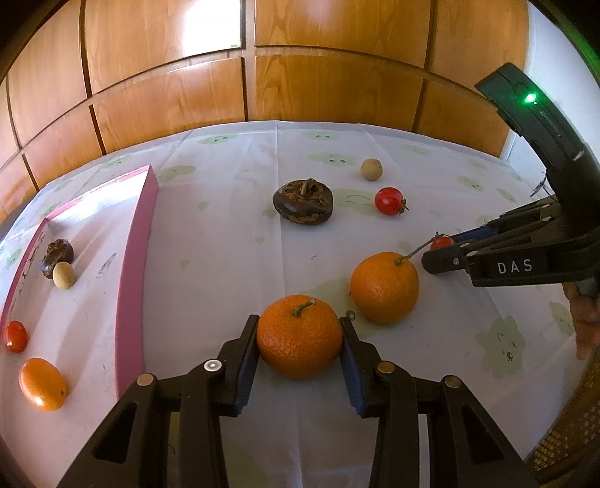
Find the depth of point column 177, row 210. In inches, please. roughly 7.6in
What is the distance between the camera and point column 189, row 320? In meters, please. roughly 0.124m
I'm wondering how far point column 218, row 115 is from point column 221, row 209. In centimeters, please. roughly 33.0cm
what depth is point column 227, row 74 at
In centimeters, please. roughly 31.9cm
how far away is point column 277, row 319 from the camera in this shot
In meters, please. roughly 0.093m
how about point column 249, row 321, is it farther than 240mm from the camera no
